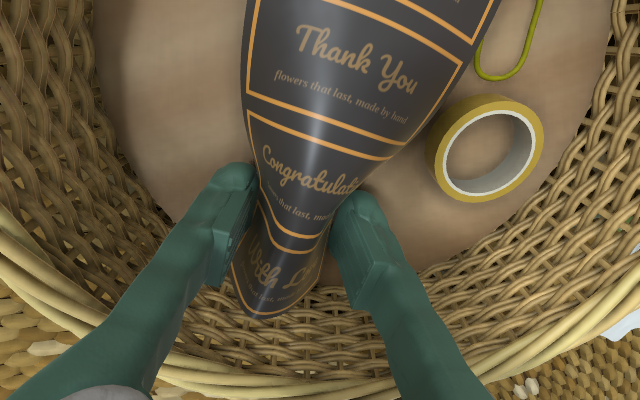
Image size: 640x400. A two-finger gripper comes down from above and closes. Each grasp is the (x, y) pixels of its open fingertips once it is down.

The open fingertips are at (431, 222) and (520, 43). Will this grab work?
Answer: Yes

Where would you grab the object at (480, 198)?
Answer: [[422, 203], [543, 78]]

